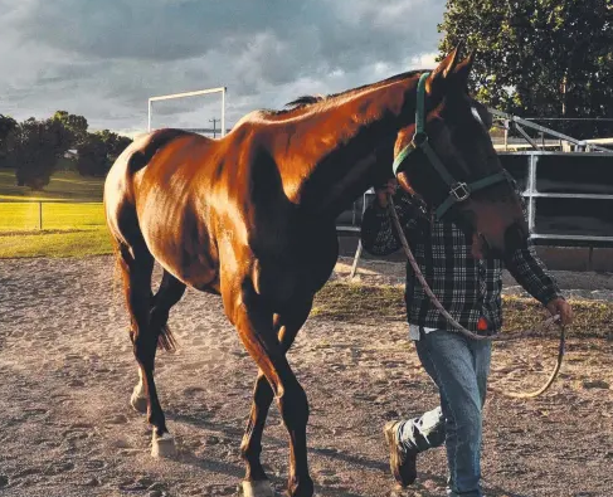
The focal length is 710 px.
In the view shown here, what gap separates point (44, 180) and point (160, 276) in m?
26.9

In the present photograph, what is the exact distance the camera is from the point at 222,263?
323cm

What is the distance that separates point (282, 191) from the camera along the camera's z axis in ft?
9.78

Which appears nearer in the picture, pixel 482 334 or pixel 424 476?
pixel 482 334

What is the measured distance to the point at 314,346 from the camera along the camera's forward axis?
6.44m

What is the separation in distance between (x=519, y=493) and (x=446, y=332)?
44.9 inches

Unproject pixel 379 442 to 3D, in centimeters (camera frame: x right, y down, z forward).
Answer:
(42, 112, 409)

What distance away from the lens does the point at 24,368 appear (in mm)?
5639

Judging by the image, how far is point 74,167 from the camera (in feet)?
122

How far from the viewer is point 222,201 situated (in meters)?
3.24

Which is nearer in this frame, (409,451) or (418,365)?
(409,451)

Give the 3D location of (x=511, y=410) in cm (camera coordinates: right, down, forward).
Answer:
(135, 107, 466)

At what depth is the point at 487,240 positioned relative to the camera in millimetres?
2475

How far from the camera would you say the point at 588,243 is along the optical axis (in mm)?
10246

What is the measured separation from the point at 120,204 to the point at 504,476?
280 cm

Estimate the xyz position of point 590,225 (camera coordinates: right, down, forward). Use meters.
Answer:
(4.05, -0.32, 10.16)

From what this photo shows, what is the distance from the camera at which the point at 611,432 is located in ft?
14.1

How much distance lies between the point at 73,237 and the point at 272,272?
1450 centimetres

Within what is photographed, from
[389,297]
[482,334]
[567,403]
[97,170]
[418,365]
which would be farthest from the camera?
[97,170]

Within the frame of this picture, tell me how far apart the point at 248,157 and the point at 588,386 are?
3430 mm

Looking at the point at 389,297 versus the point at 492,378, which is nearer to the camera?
the point at 492,378

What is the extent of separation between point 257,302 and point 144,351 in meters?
1.64

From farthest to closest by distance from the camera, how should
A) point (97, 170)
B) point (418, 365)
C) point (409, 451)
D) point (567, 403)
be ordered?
point (97, 170), point (418, 365), point (567, 403), point (409, 451)
